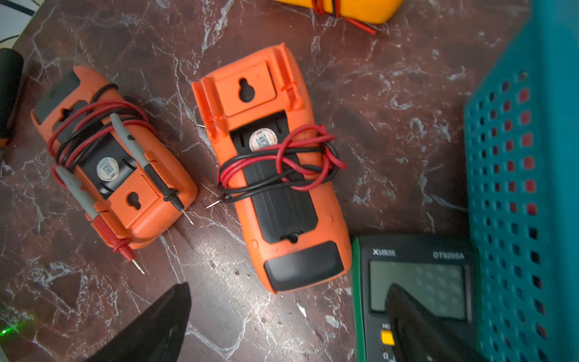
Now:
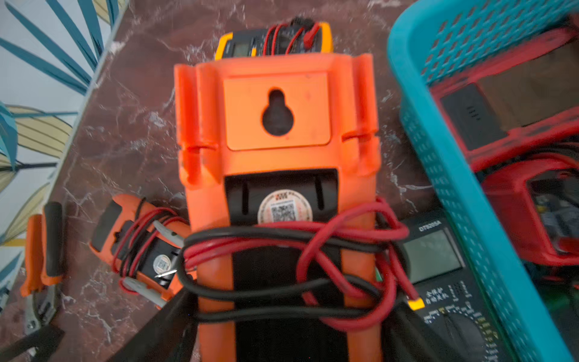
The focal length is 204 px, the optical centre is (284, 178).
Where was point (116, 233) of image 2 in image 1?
[64, 111]
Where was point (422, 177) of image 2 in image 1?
[458, 194]
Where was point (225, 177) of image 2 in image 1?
moved
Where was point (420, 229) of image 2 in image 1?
[434, 254]
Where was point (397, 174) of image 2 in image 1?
[428, 178]
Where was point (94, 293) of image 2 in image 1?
[35, 173]
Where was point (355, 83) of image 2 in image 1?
moved
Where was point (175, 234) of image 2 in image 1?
[133, 138]
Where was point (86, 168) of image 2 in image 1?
[63, 26]
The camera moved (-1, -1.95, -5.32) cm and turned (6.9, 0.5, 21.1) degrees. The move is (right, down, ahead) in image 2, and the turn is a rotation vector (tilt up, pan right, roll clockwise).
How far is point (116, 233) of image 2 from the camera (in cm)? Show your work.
Same point in image 1: (64, 111)
Lens distortion: small
With the camera's turn undone = (64, 111) rotated by (-6.9, -0.5, -21.1) degrees = (57, 219)
Disparity in x = 57 - 116 = -59 px
Pixels from centre = 57 - 284 = -227 px
Depth = (focal length · move right - pixels from centre · move ahead) / disparity = (204 · (-1) - (-227) · (-5.32)) / (-59) = (-204 - 1207.64) / (-59) = -1411.64 / (-59) = 23.9 cm
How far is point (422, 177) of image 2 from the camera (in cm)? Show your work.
Same point in image 1: (458, 194)
Lens distortion: small
With the camera's turn undone = (458, 194) rotated by (-6.9, -0.5, -21.1) degrees = (453, 155)
Disparity in x = 453 - 422 = 31 px
Pixels from centre = 453 - 284 = 169 px
Depth = (focal length · move right - pixels from centre · move ahead) / disparity = (204 · (-1) - 169 · (-5.32)) / 31 = (-204 - (-899.08)) / 31 = 695.08 / 31 = 22.4 cm
